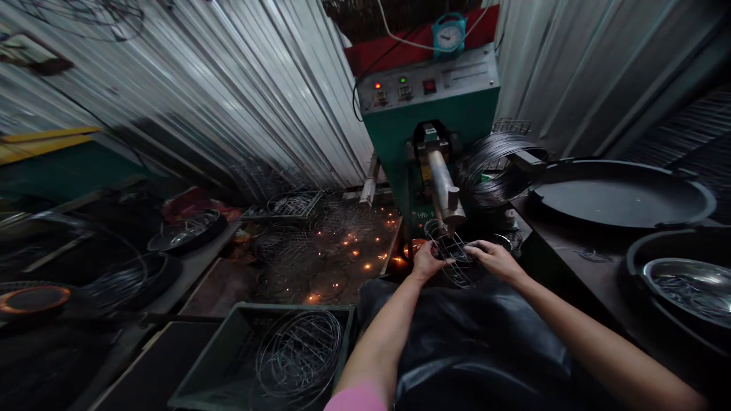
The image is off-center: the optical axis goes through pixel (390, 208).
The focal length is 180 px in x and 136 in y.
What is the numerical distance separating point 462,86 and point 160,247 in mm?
1846

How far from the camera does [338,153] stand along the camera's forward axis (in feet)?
4.22

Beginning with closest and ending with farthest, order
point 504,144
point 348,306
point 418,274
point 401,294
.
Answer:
point 401,294 → point 418,274 → point 504,144 → point 348,306

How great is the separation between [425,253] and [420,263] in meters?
0.04

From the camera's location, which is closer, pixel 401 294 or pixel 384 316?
pixel 384 316

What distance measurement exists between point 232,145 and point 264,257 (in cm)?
107.7

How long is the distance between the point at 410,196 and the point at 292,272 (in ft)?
3.64

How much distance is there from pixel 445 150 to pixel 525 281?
1.437 ft

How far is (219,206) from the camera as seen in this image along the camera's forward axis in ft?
5.07

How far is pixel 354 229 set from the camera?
1.36 meters

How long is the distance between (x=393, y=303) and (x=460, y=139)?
0.57 m

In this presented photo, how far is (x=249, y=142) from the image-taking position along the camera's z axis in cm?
126.2

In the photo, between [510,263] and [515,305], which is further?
[515,305]

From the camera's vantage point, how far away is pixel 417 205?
32.23 inches

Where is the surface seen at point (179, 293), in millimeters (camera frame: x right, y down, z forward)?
(-1075, 573, 920)

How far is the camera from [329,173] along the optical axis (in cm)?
147.3

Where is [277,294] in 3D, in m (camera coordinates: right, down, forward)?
(-0.724, 0.726, 1.157)

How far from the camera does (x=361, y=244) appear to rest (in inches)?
51.45

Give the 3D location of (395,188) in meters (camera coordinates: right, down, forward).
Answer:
(0.020, -0.109, 0.709)

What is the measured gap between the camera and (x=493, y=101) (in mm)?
467

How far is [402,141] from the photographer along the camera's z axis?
1.795 ft

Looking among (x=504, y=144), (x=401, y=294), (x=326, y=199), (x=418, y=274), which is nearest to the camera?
(x=401, y=294)

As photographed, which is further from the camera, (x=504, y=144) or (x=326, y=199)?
(x=326, y=199)
